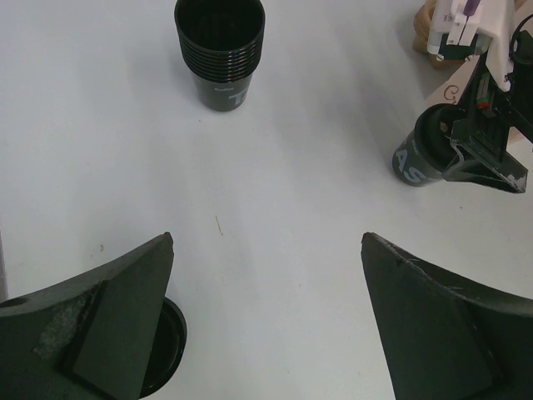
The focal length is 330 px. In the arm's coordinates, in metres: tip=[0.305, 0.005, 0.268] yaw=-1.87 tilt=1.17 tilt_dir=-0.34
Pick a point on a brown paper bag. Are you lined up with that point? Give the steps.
Brown paper bag: at (448, 93)
Spot straight below the gripper: (245, 276)
Gap right in the picture ≈ 0.268 m
Gap up in the picture ≈ 0.238 m
Picture right, in the arm's axes = (cos(yaw), sin(yaw)) = (cos(-1.87), sin(-1.87)) = (-0.295, -0.956)
Picture up, in the arm's axes = (-sin(yaw), cos(yaw)) = (0.956, -0.295)
Move = gap right * picture right + gap up * picture up = 0.268 * (-0.295, -0.956) + 0.238 * (0.956, -0.295) = (0.148, -0.326) m
New position = tip + move = (0.305, 0.005) + (0.148, -0.326) = (0.453, -0.321) m
Length of the move = sqrt(0.148^2 + (-0.326)^2) = 0.358 m
Lined up (within 0.02 m)? 0.358 >= 0.02, so no
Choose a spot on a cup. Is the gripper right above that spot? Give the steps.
Cup: at (221, 32)
Spot straight below the gripper: (245, 276)
Gap right in the picture ≈ -0.037 m
Gap up in the picture ≈ 0.262 m
Picture right, in the arm's axes = (cos(yaw), sin(yaw)) = (cos(-1.87), sin(-1.87)) = (-0.295, -0.956)
Picture up, in the arm's axes = (-sin(yaw), cos(yaw)) = (0.956, -0.295)
Move = gap right * picture right + gap up * picture up = -0.037 * (-0.295, -0.956) + 0.262 * (0.956, -0.295) = (0.261, -0.042) m
New position = tip + move = (0.305, 0.005) + (0.261, -0.042) = (0.566, -0.037) m
Length of the move = sqrt(0.261^2 + (-0.042)^2) = 0.264 m
Lined up (within 0.02 m)? 0.264 >= 0.02, so no
